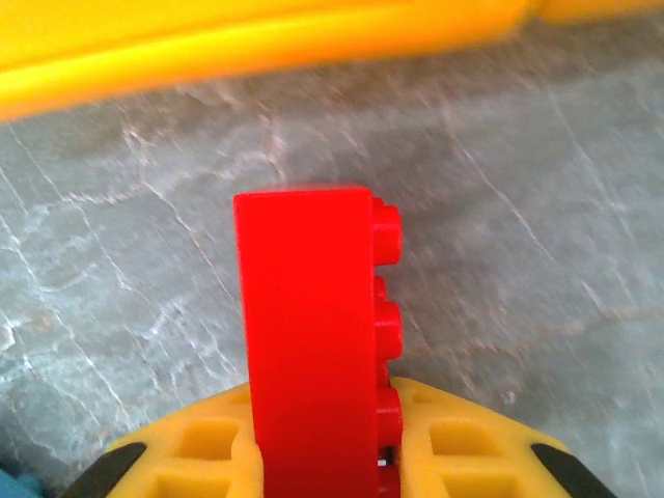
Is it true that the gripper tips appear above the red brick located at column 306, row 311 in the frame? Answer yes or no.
no
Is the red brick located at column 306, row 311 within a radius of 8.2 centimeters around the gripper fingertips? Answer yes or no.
yes
